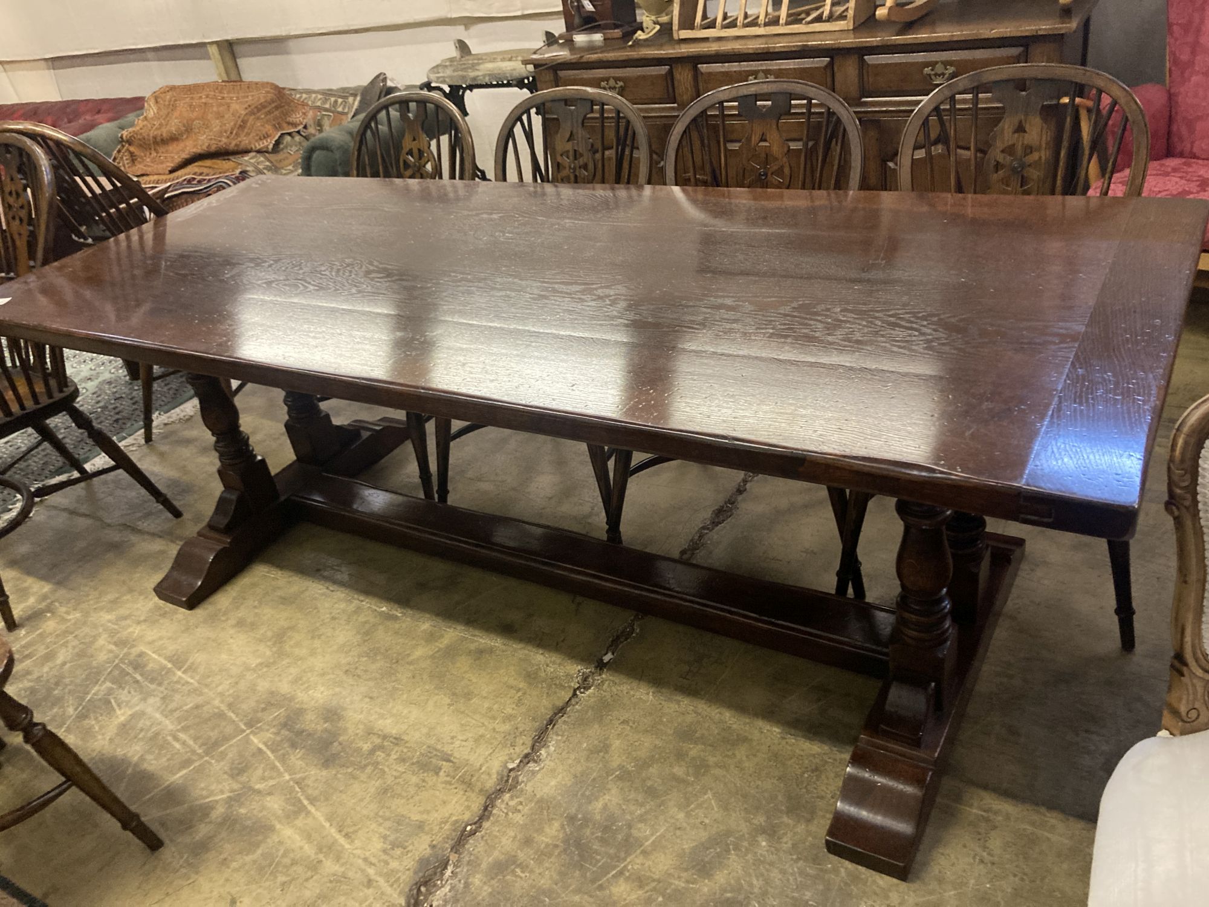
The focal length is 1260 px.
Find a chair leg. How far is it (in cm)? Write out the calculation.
Position in the image: (121, 458)
Edges: (68, 406), (180, 515)
Apparent size = √((180 - 68)² + (515 - 406)²) = 156 px
Real size ≈ 37.9 cm
Depth = focal length · real size / apparent size = 1260 · 37.9 / 156 = 306.1 cm
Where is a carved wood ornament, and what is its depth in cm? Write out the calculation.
Position in the image: (1019, 140)
Edges: (1012, 193), (1029, 83)
Apparent size = √((1029 - 1012)² + (193 - 83)²) = 111 px
Real size ≈ 23.7 cm
Depth = focal length · real size / apparent size = 1260 · 23.7 / 111 = 269.0 cm
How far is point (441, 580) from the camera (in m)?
2.84
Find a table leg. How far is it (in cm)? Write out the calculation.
Position in the image: (903, 711)
Edges: (874, 867), (939, 508)
Apparent size = √((939 - 874)² + (867 - 508)²) = 365 px
Real size ≈ 62.3 cm
Depth = focal length · real size / apparent size = 1260 · 62.3 / 365 = 215.1 cm
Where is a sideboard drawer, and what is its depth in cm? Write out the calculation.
Position in the image: (927, 69)
Edges: (861, 80), (1026, 52)
Apparent size = √((1026 - 861)² + (80 - 52)²) = 167 px
Real size ≈ 43.5 cm
Depth = focal length · real size / apparent size = 1260 · 43.5 / 167 = 328.2 cm
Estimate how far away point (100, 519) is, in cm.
322.4
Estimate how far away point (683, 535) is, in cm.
289.0
